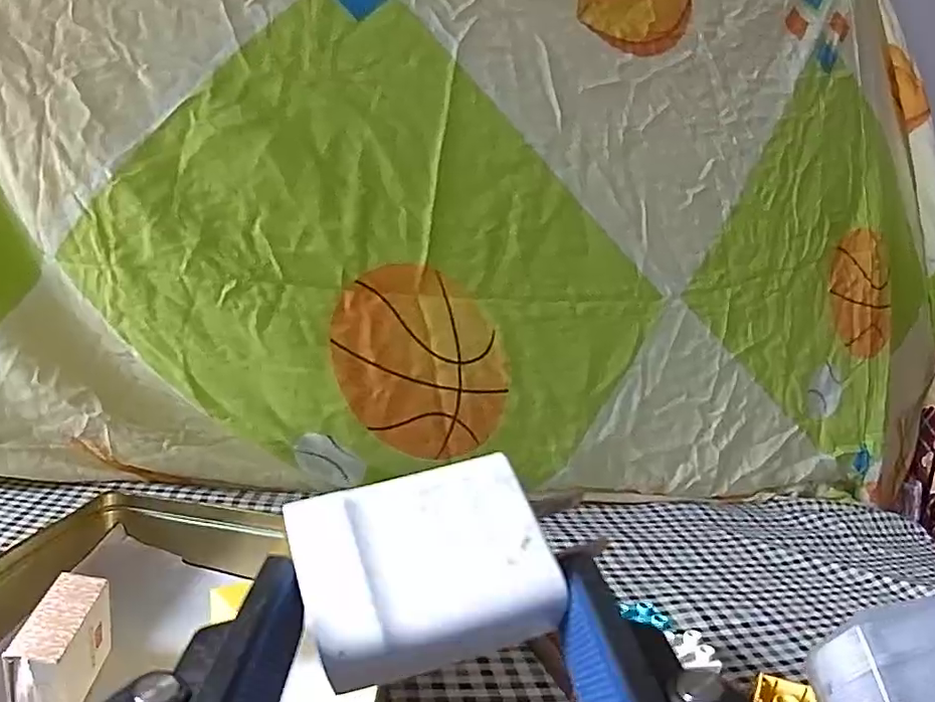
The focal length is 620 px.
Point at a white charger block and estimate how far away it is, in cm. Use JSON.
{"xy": [420, 572], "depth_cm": 10.8}
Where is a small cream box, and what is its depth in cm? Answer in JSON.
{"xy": [56, 655], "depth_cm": 19.1}
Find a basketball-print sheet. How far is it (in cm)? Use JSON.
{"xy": [191, 119], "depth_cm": 41.4}
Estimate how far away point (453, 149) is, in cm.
47.0
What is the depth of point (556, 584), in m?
0.107
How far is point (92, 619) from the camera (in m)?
0.234
